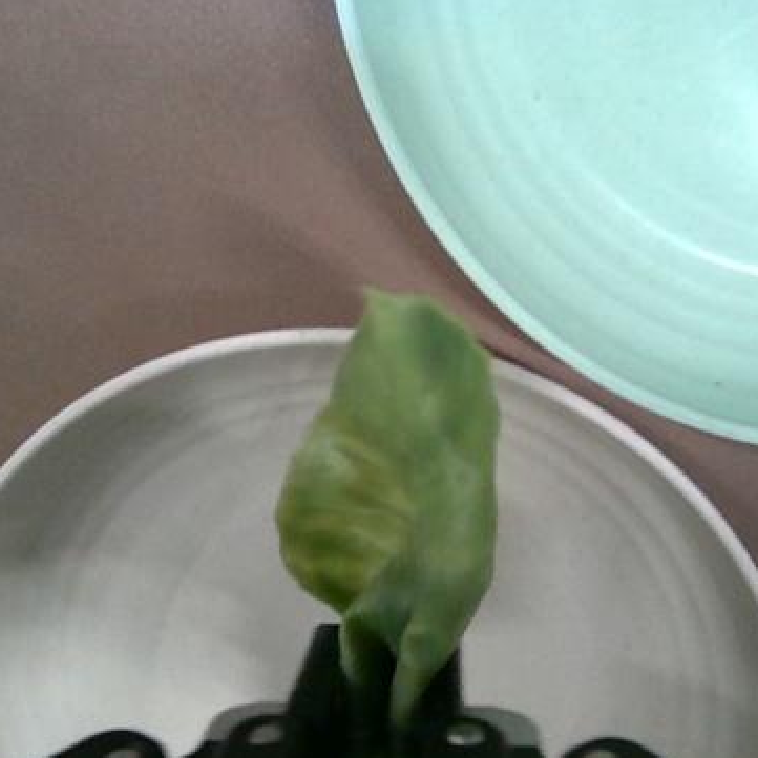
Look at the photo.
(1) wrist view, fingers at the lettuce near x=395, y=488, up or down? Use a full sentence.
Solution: To be aimed dead at the lettuce near x=395, y=488, I should move in my camera view up.
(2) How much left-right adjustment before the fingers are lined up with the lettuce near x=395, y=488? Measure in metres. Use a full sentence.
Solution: The arm's lateral step to align the jaws with the lettuce near x=395, y=488 is 0.003 m to the right.
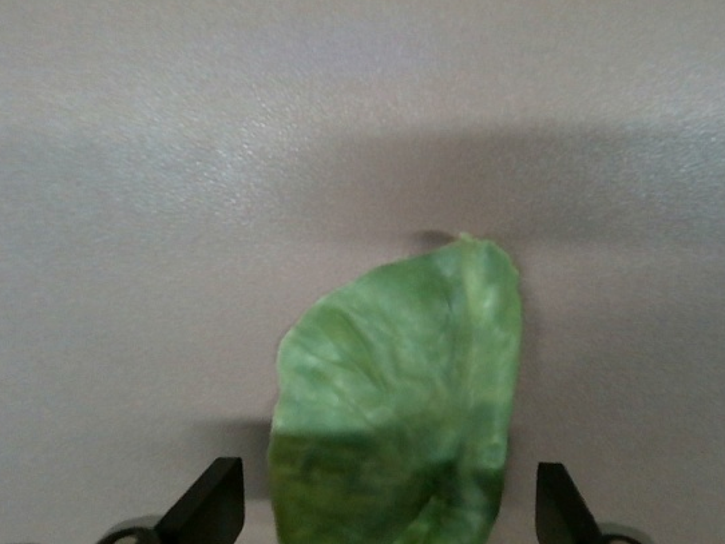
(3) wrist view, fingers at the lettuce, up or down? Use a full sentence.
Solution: To be aimed dead at the lettuce, I should move in my camera view up.
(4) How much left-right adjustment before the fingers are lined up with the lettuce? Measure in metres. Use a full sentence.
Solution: The arm's lateral step to align the jaws with the lettuce is 0.002 m to the right.
